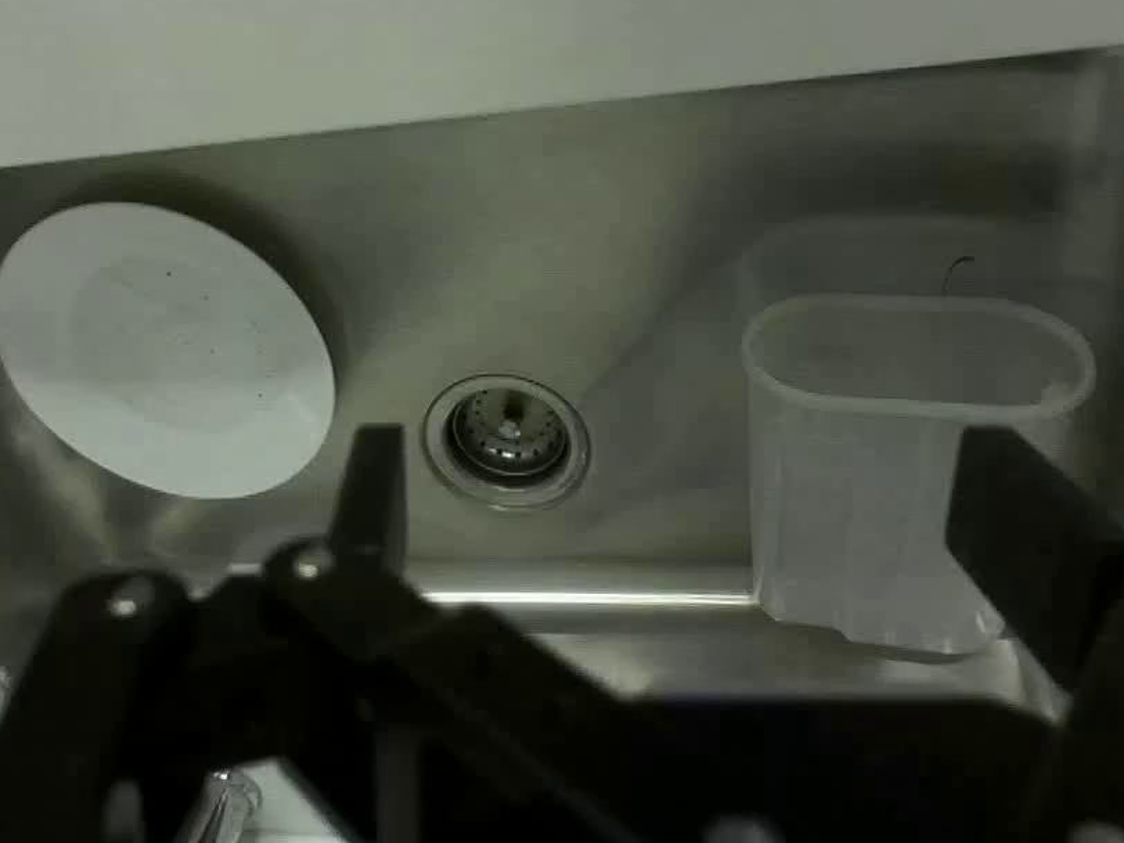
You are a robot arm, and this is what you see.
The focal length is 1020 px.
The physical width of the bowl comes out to 23.5 centimetres.
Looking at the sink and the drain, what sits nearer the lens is the sink.
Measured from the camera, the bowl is 68.8 centimetres away.
